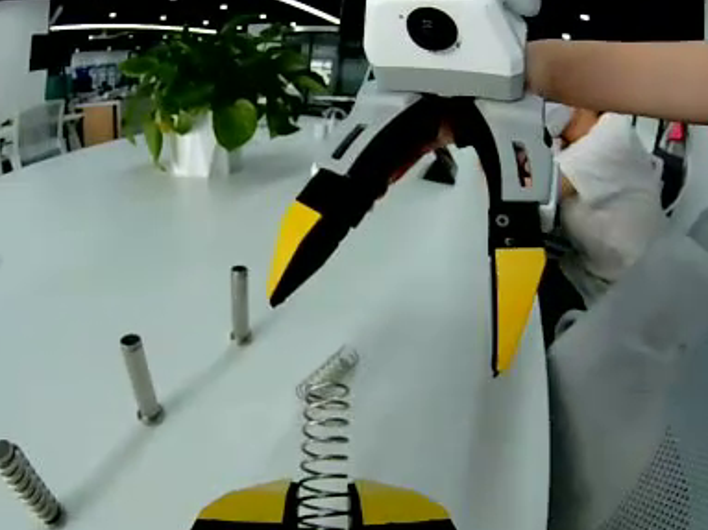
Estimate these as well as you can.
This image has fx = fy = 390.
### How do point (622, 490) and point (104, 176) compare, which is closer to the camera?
Point (622, 490).

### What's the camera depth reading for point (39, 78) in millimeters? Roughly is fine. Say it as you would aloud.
Two thousand eight hundred thirty-three millimetres.

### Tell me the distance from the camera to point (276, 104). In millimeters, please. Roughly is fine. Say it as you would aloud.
Six hundred fifty-one millimetres.

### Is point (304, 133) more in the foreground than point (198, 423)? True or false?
False.

